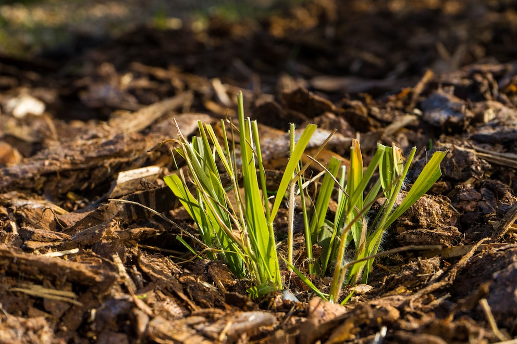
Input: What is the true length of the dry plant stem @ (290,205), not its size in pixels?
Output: Approximately 85 millimeters.
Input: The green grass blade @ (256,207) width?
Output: Approximately 10 millimeters.
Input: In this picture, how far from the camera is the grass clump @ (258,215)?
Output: Approximately 386 millimeters.
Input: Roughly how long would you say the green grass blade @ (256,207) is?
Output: Approximately 112 millimeters.
